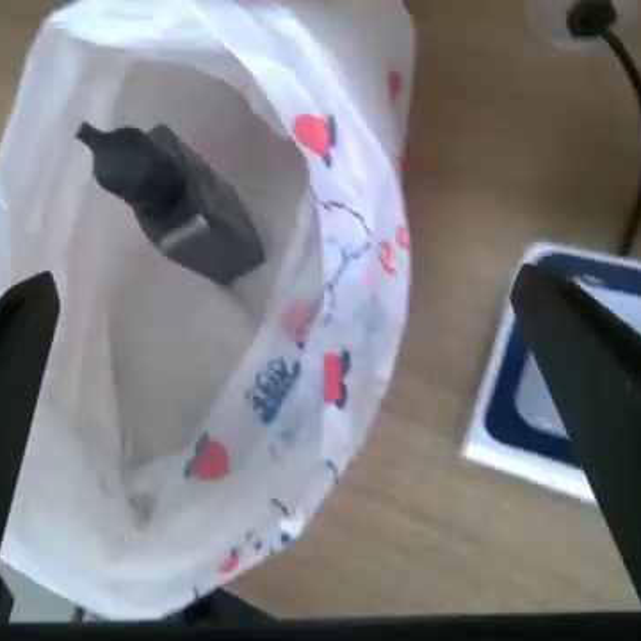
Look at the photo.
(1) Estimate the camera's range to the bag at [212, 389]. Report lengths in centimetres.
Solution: The bag at [212, 389] sits about 37.1 cm away.
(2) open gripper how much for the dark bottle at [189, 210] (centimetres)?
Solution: 4.6 cm wide.
